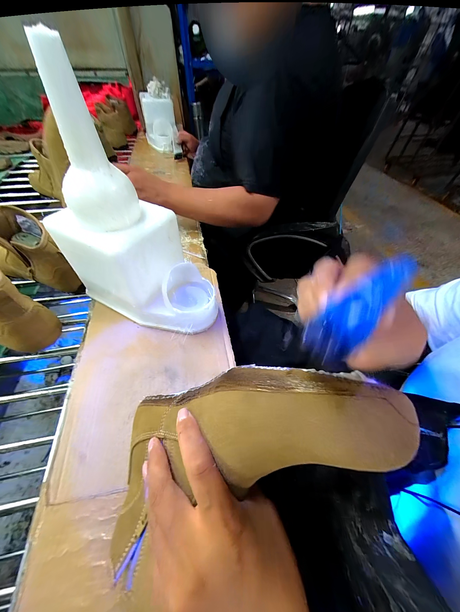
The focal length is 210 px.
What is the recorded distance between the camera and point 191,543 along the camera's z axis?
125mm

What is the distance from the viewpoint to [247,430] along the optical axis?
0.129 meters

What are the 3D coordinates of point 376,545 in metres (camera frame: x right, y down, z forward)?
(0.102, 0.167, 0.146)

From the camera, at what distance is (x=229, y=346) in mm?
357

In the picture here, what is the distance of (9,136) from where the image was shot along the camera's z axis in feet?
3.646

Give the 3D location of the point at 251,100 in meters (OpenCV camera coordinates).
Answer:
(0.051, -0.484, 0.492)

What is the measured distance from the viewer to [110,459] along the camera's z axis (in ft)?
0.852

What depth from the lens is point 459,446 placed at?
178 mm

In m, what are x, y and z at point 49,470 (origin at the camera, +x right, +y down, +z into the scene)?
(-0.218, 0.200, 0.254)

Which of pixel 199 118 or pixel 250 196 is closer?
pixel 250 196

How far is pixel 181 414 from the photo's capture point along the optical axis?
0.547ft

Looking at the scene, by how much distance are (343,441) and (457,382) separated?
0.177 metres

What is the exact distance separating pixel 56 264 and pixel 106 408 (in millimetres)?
291

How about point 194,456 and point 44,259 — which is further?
point 44,259

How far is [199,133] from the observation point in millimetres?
1335

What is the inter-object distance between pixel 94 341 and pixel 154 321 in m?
0.107

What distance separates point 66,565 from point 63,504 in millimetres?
52

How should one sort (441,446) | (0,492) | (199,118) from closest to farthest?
(441,446)
(0,492)
(199,118)

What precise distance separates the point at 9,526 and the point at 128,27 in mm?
1727

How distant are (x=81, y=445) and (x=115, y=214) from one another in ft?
0.981

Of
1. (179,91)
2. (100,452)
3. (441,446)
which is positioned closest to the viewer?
(441,446)

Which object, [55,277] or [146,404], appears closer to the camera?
[146,404]

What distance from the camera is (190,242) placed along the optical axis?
0.532 meters
